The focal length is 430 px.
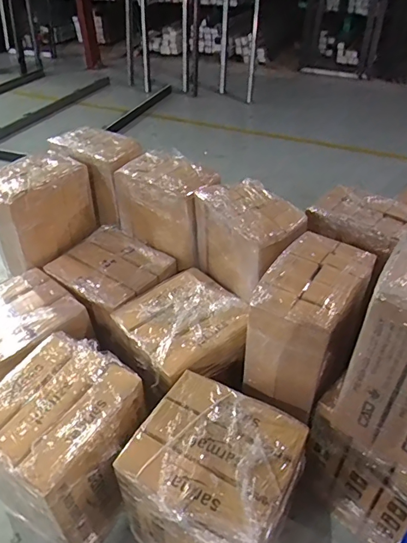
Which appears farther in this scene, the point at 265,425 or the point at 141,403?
the point at 141,403

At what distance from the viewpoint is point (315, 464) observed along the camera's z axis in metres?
1.404

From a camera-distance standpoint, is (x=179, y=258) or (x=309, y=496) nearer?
(x=309, y=496)

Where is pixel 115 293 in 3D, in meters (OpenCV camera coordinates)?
(-0.333, 0.084, 1.648)

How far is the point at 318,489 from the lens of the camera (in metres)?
1.480

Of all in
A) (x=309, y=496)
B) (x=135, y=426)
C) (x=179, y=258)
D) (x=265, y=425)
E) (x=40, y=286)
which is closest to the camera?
(x=265, y=425)

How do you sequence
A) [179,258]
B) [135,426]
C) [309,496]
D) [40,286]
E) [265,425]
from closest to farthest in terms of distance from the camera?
[265,425] → [135,426] → [309,496] → [40,286] → [179,258]

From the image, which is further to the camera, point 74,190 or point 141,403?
point 74,190

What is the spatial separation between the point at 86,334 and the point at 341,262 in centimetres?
90.8

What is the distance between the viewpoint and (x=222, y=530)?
3.244 ft

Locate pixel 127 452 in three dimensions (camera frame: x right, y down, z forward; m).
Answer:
(-0.197, 0.472, 1.130)

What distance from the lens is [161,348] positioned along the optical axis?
1.401 m

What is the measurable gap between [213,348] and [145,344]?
0.227 meters

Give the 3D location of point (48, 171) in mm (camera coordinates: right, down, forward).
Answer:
(-608, -390, 1699)

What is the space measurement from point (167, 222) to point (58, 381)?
756 millimetres

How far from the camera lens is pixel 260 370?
1.294 metres

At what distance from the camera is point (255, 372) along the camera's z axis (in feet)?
4.306

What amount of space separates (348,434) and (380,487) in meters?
0.183

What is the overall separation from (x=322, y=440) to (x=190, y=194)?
1.005 meters

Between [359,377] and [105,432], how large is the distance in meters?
0.699

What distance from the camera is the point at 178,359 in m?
1.393

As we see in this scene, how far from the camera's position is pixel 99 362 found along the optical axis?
1.365 metres

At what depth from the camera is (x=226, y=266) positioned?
5.471 ft
